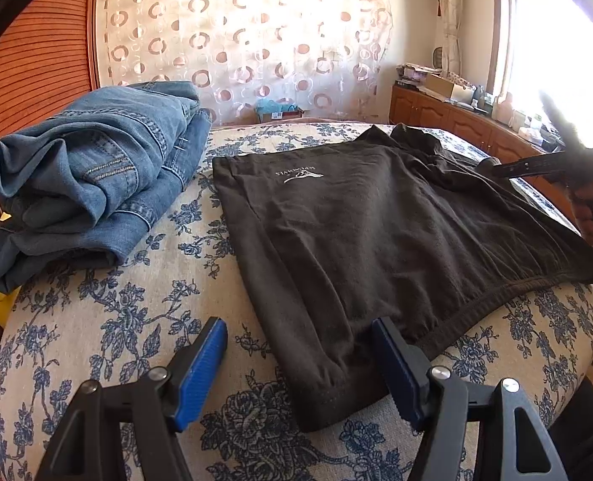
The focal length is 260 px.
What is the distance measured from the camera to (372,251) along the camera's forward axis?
15.7 centimetres

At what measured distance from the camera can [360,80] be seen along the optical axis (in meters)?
1.801

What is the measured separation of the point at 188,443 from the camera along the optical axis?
0.077m

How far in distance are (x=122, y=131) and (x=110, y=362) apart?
0.476ft

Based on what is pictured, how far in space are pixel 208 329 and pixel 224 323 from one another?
0.013 meters

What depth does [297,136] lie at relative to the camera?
357 millimetres

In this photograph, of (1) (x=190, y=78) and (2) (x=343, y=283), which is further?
(1) (x=190, y=78)

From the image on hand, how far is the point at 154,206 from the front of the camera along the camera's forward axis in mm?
176

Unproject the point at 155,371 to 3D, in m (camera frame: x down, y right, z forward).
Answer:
(0.045, -0.050, 0.072)

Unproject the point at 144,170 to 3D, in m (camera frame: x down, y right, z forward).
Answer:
(-0.049, -0.105, 0.153)

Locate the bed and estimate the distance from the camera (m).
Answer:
[105, 323], 0.118 m

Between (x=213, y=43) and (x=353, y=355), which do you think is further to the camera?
(x=213, y=43)

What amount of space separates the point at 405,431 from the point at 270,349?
7.4 cm

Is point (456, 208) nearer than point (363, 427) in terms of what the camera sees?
No

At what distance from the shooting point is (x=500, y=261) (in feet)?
0.494

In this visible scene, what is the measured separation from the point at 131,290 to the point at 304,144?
0.891 ft

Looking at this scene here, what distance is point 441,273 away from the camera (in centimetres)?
14.0

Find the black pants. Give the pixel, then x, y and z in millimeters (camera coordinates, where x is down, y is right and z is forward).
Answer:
(366,244), at (2, 44, 160)

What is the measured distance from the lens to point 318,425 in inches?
3.25
